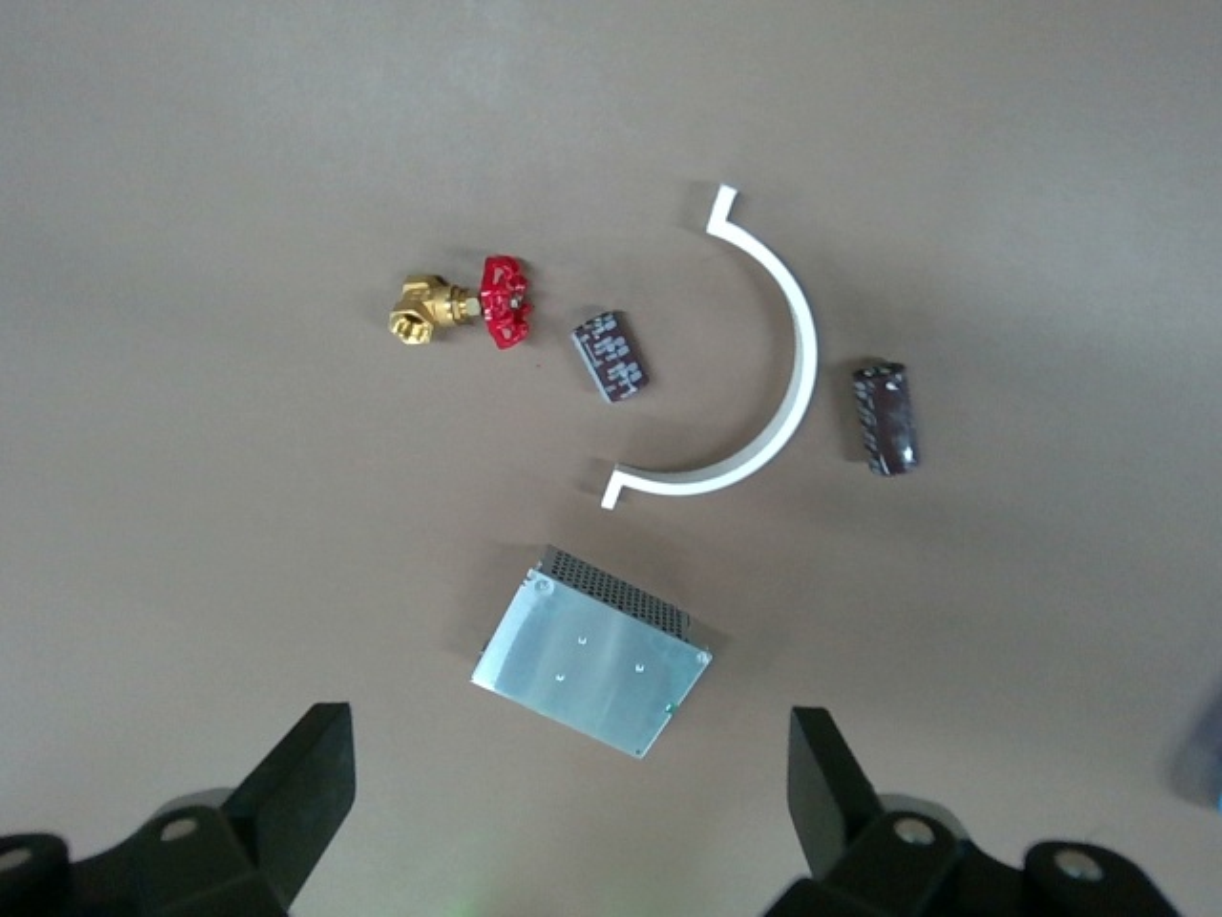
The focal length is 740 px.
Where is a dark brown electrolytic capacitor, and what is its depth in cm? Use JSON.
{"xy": [881, 386], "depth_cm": 42.0}
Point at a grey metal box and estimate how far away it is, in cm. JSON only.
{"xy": [587, 650], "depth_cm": 47.7}
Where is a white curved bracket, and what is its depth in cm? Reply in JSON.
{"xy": [757, 453], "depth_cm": 44.1}
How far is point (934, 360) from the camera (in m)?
0.436
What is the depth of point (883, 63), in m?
0.384
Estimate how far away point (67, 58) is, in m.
0.404
